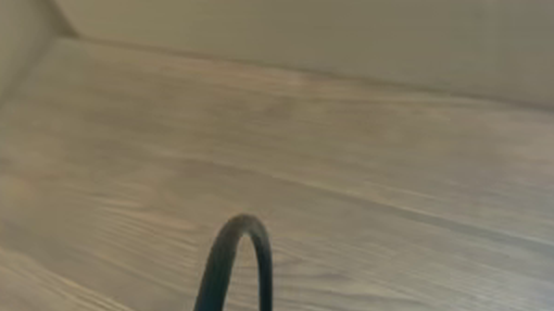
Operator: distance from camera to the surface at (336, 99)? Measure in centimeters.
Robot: It's 78.3 centimeters away.
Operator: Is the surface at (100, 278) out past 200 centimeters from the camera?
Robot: No
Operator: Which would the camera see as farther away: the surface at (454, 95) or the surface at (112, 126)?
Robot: The surface at (112, 126), it's more distant.
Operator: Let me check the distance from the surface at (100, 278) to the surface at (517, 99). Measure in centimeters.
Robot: 52.6 centimeters
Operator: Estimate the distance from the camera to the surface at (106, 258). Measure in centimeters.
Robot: 73.1 centimeters.
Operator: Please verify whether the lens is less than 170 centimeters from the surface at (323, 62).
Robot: Yes
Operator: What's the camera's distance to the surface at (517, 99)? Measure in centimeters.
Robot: Roughly 70.0 centimeters from the viewpoint.
